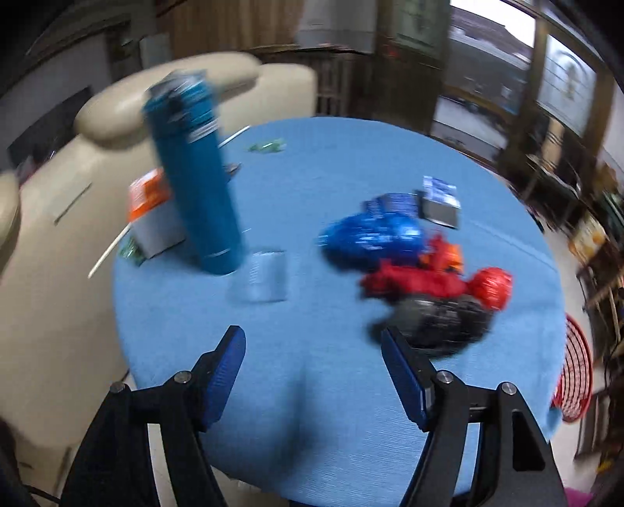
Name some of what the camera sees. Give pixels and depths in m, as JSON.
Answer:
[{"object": "round table", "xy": [335, 374], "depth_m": 0.196}]

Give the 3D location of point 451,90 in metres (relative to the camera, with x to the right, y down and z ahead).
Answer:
(1.446, -1.813, 1.614)

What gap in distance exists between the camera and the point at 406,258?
9.05 inches

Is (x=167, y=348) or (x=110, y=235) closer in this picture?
(x=167, y=348)

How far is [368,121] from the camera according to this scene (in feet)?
2.05

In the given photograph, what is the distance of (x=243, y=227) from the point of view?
1.015 ft

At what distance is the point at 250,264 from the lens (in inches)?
10.68

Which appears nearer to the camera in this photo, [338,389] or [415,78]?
[338,389]

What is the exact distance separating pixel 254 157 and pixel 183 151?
32.4 cm

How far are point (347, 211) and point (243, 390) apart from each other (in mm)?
265

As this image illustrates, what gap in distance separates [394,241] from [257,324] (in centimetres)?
15.7

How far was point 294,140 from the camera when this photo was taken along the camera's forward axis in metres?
0.50

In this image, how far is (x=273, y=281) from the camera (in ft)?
0.84

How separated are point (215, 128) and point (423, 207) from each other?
29.5 cm

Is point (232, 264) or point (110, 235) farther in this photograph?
point (110, 235)

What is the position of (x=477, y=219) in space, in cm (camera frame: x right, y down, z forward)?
(29.6, -8.5, 34.2)

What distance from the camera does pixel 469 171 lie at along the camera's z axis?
47.0cm

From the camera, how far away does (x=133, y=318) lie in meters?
0.22
